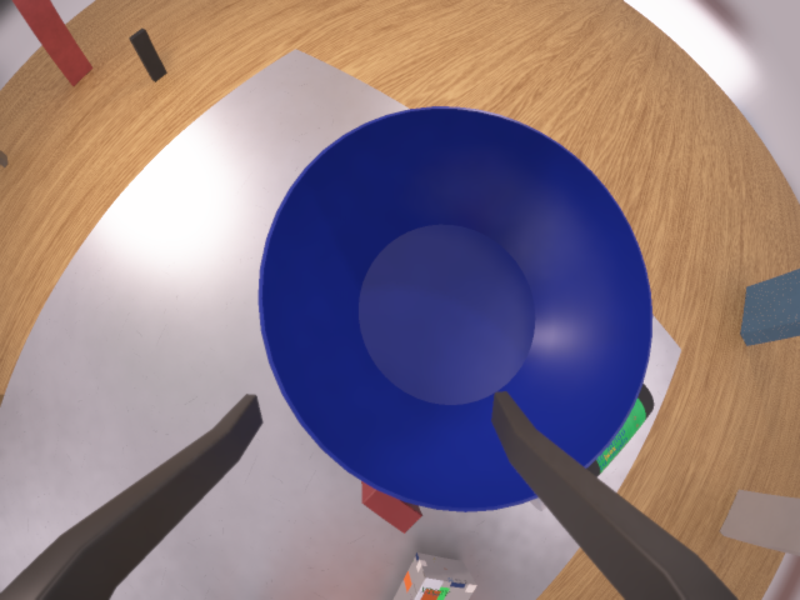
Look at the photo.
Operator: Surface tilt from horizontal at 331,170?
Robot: 73°.
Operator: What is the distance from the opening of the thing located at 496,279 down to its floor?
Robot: 9.2 cm.
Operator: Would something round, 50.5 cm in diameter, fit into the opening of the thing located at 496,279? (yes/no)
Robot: No.
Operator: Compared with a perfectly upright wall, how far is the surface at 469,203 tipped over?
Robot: 38°.
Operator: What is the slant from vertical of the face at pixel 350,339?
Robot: 40°.
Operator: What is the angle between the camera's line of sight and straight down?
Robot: 14°.
